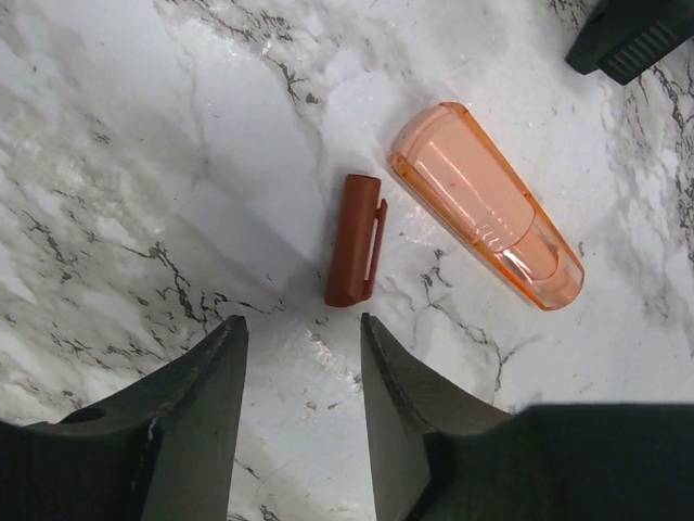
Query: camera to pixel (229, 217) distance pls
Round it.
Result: roughly 14 cm
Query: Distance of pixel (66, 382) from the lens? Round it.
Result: roughly 15 cm
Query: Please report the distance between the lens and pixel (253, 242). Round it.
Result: roughly 15 cm
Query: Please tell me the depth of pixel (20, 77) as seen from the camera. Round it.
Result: roughly 12 cm
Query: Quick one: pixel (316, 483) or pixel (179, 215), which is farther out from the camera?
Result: pixel (316, 483)
